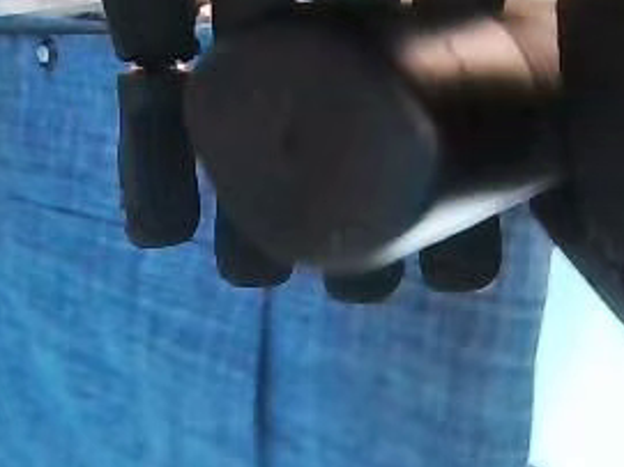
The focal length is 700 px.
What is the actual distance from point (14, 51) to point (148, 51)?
0.200m

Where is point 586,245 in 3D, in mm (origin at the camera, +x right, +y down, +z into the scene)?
(32, 1, 82)

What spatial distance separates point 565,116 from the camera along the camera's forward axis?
77 millimetres

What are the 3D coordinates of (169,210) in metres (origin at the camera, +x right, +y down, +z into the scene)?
(-0.026, -0.004, 0.127)

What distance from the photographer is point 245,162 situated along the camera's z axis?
3.41 inches

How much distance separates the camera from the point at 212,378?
0.267 meters

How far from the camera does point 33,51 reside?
10.96 inches

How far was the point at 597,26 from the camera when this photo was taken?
0.218ft

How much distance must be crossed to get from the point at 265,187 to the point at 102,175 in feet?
0.706

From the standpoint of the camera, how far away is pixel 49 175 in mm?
297

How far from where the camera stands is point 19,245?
1.055ft

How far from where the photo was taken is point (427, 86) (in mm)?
72

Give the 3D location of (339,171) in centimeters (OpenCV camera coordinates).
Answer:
(0.3, -0.7, 7.9)

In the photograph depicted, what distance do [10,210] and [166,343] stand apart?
0.331ft

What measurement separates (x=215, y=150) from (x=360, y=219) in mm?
22

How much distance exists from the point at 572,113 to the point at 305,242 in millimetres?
34

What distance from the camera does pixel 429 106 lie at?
0.234 ft
